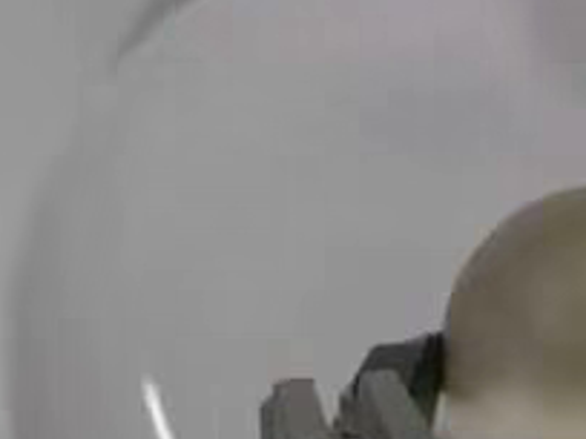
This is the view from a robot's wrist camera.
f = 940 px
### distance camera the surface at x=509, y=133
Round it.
Roughly 34 centimeters from the viewpoint.

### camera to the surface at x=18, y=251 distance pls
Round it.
That's 39 centimeters.

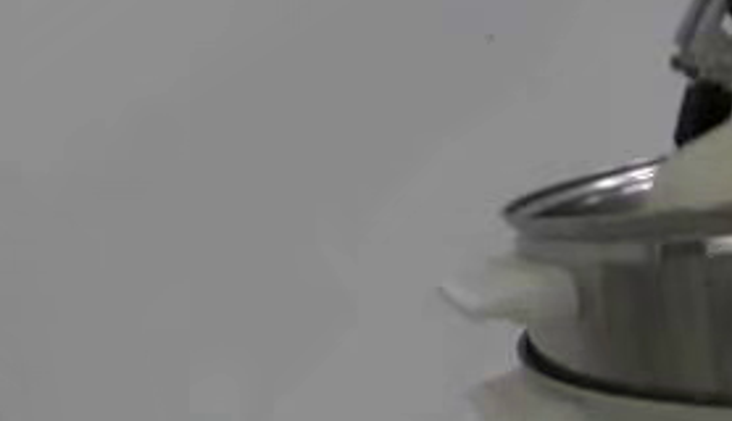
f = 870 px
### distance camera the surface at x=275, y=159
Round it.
Roughly 70 centimeters from the viewpoint.

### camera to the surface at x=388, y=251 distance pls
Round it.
That's 71 centimeters.

